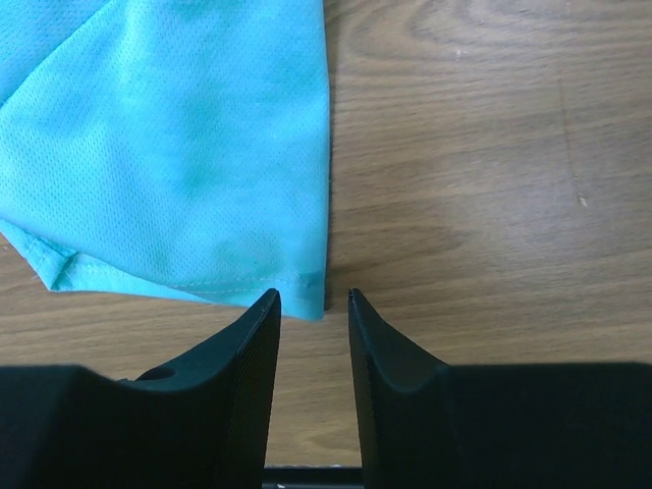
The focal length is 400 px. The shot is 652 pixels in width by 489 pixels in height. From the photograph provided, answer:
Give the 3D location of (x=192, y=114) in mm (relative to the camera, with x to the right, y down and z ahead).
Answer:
(-50, -48, 144)

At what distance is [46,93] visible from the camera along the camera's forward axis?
0.139m

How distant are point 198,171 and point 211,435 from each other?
11.1 cm

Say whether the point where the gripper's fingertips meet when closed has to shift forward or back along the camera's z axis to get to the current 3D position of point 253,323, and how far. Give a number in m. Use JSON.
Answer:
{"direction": "back", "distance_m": 0.039}

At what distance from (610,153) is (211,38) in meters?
0.141

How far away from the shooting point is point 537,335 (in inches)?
6.21

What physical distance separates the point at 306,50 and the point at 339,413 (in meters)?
0.156

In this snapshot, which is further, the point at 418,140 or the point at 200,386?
the point at 418,140

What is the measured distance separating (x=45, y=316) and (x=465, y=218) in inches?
8.31

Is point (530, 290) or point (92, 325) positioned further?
point (92, 325)

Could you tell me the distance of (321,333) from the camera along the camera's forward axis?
0.177m

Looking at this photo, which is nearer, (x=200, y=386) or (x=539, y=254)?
(x=200, y=386)

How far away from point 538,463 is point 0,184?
0.180 m

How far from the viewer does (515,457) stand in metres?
0.029

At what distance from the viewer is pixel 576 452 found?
0.097 ft

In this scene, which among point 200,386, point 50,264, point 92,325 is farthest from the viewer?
point 92,325

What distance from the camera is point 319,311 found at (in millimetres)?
169

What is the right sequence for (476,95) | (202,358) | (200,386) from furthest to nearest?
1. (476,95)
2. (202,358)
3. (200,386)

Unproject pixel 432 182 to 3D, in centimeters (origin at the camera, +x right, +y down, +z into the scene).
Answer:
(3.8, -2.3, 14.7)

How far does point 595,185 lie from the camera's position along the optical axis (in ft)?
0.449

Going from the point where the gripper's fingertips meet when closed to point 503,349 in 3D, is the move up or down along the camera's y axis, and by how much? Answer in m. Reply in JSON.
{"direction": "down", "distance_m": 0.023}

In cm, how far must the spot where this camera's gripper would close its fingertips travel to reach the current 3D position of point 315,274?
1.8

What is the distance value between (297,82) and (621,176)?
0.116m

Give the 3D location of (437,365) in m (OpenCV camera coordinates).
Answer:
(0.022, 0.024, 0.080)

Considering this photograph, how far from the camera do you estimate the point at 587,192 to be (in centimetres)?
13.8

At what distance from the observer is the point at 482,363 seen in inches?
6.54

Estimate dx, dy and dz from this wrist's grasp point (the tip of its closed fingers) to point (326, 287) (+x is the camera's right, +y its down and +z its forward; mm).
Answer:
(5, -2, 20)
